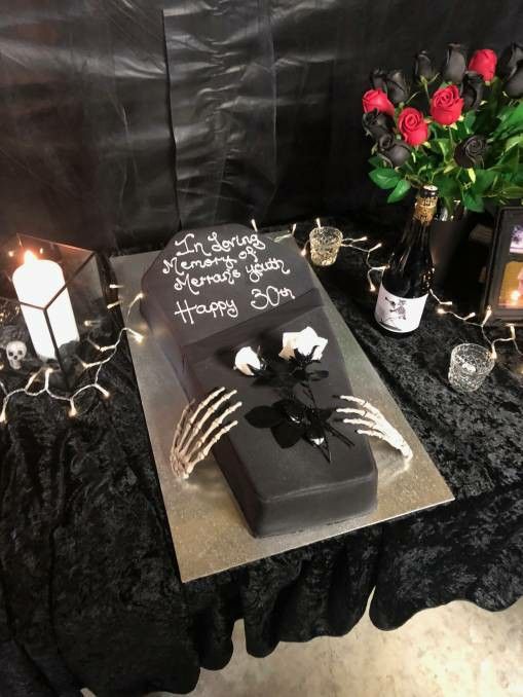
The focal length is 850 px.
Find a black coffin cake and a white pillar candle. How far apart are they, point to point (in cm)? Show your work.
Black coffin cake: at (255, 315), depth ≈ 130.9 cm
White pillar candle: at (40, 294), depth ≈ 125.8 cm
Gap in the image plane ≈ 31.7 cm
Depth gap = 130.9 - 125.8 = 5.1 cm
Straight-line distance = sqrt(gap in the image plane^2 + depth gap^2) = sqrt(31.7^2 + 5.1^2) = 32.1 cm
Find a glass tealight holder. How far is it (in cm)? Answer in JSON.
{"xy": [470, 366], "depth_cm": 133.0}
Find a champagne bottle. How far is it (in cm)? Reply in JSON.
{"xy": [409, 270], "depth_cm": 135.7}
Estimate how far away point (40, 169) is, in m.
1.409
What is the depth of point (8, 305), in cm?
135.9
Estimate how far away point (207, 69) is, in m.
1.389
